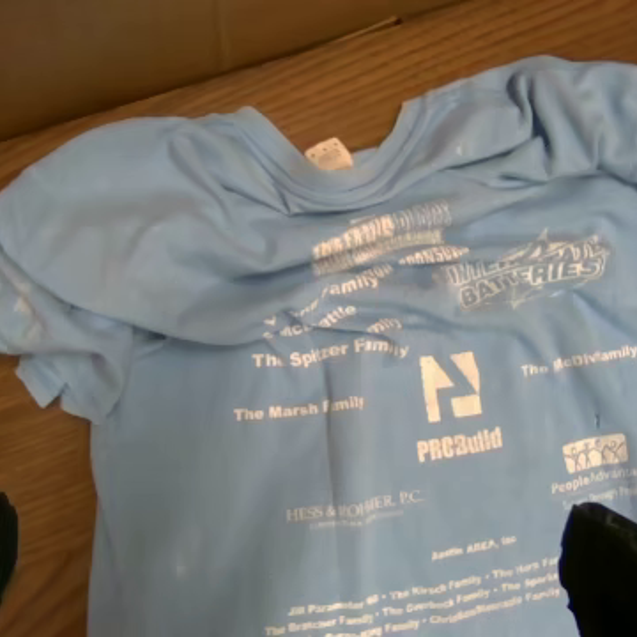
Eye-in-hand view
Prompt: If the gripper had to move its fingertip point to the white tag, what x, y, z displacement in inches along the camera axes (x right, y down, z forward) would that be?
Response: 0.9, -5.5, 10.7

